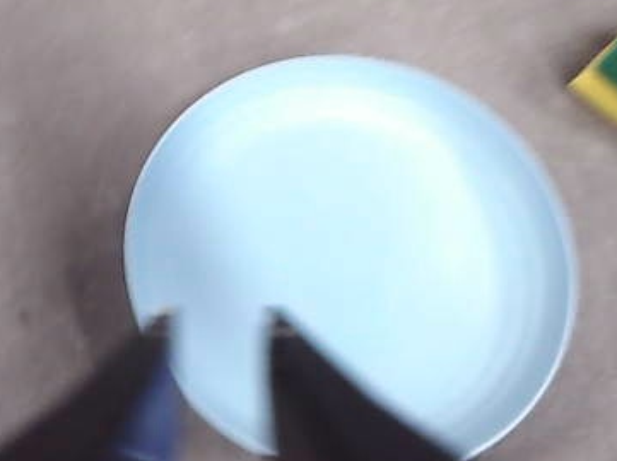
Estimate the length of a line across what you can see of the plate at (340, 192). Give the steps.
Physical size ≈ 20.5 cm
Opposite edges: (124, 248), (575, 263)
Apparent size = √((575 − 124)² + (263 − 248)²) = 451 px
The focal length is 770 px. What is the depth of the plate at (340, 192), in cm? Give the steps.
Distance from the camera = focal length × physical size / apparent size = 770 × 20.5 / 451 = 35.0 cm
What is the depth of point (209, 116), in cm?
38.7
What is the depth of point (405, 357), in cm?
34.9
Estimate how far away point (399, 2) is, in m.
0.453
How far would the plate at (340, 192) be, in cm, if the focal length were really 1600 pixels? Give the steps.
Distance from the camera = focal length × physical size / apparent size = 1600 × 20.5 / 451 = 72.7 cm
